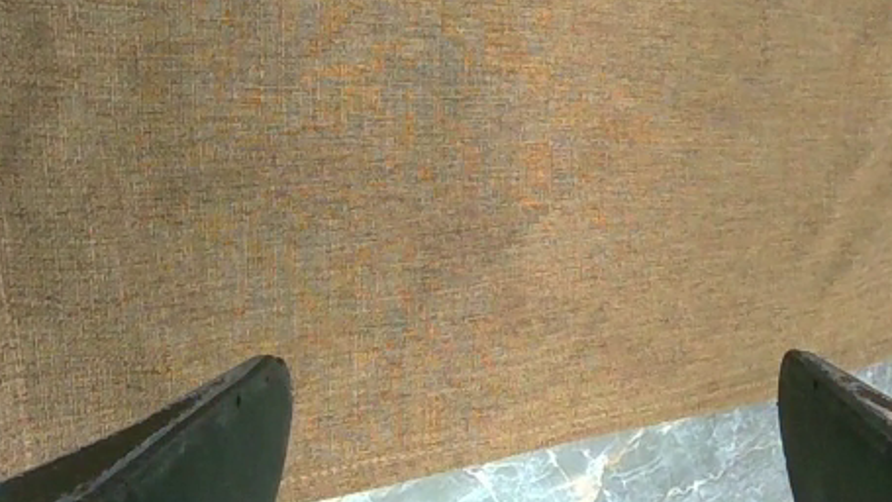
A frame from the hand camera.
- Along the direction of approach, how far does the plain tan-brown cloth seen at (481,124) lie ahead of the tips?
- ~12.6 centimeters
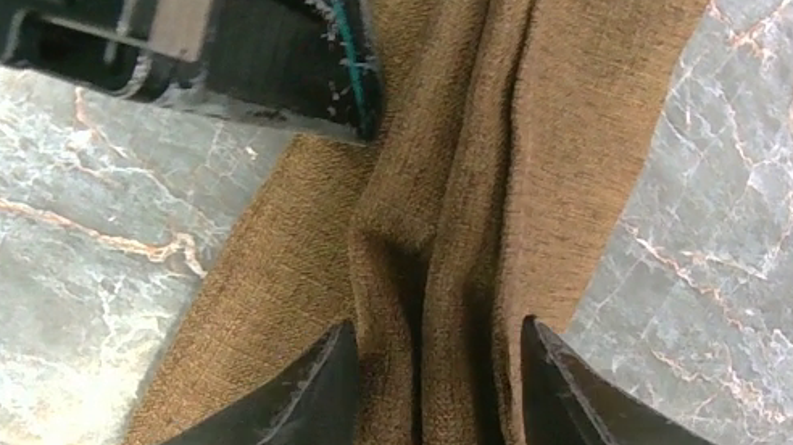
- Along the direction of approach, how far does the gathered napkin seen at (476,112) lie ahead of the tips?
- ~5.3 centimeters
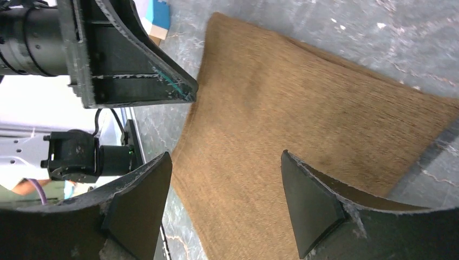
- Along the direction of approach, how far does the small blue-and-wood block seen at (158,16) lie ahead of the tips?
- ~33.8 centimeters
